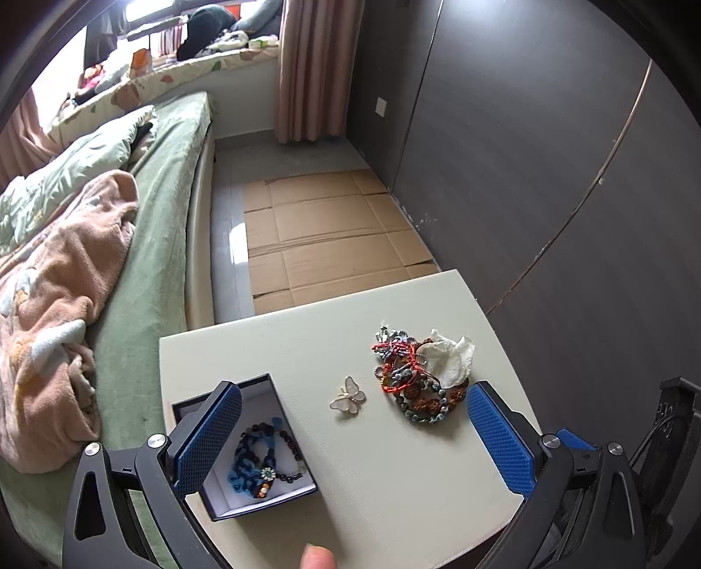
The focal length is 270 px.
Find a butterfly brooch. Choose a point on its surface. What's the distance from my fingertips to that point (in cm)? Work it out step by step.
Where the fingertips would meet: at (352, 374), depth ≈ 13.1 cm
Butterfly brooch: at (348, 397), depth ≈ 27.7 cm
Forward = object depth - fingertip depth = 27.7 - 13.1 = 14.6 cm
Right of the fingertips ≈ -0.4 cm
Down from the fingertips ≈ 6.5 cm
Total distance = sqrt(forward^2 + right^2 + down^2) = sqrt(14.6^2 + (-0.4)^2 + 6.5^2) = 16.0 cm
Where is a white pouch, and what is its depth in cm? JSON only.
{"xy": [449, 359], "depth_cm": 29.1}
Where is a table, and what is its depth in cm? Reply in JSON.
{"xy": [394, 482], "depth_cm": 23.4}
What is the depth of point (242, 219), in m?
1.02
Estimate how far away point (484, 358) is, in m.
0.32
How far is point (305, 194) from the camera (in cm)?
113.8
